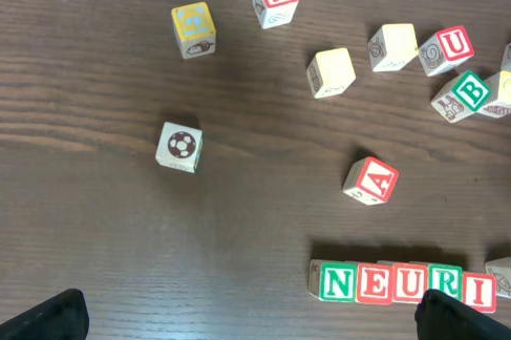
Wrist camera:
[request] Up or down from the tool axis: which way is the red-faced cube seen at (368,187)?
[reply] You'd move down.
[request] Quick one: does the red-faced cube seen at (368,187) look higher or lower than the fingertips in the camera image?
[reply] The red-faced cube seen at (368,187) is higher in the camera image.
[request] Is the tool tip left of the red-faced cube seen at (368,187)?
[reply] Yes
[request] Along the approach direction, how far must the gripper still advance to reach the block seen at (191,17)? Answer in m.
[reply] Around 0.241 meters to go.
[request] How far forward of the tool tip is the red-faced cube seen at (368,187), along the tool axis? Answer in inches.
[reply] Roughly 7.0 inches ahead of the tips.
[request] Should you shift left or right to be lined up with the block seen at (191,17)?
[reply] My answer: left.
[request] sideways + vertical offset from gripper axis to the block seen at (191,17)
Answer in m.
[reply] Shift 0.047 meters to the left and 0.077 meters up.
